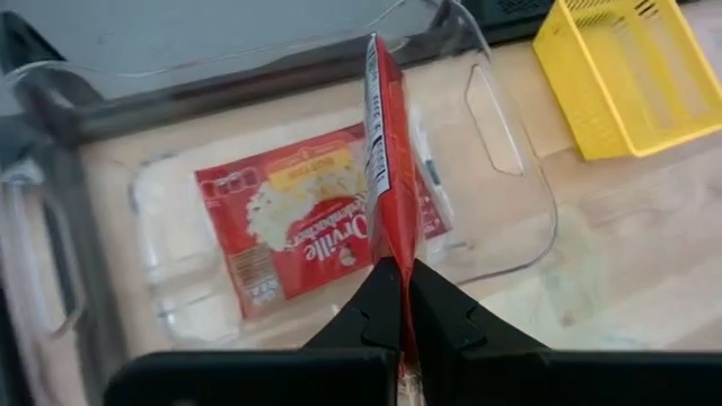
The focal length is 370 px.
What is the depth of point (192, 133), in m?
0.277
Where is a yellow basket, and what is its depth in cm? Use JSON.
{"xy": [625, 65], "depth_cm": 35.6}
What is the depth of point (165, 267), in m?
0.255
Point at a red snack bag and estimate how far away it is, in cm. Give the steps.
Location: (392, 206)
Endpoints: (368, 199), (417, 197)
Size in pixels = sqrt((417 - 368)^2 + (199 - 197)^2) = 49 px
True size ≈ 1.5 cm
Depth = focal length * true size / size in pixels = 370 * 1.5 / 49 = 11.3 cm
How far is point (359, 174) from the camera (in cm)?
27.7
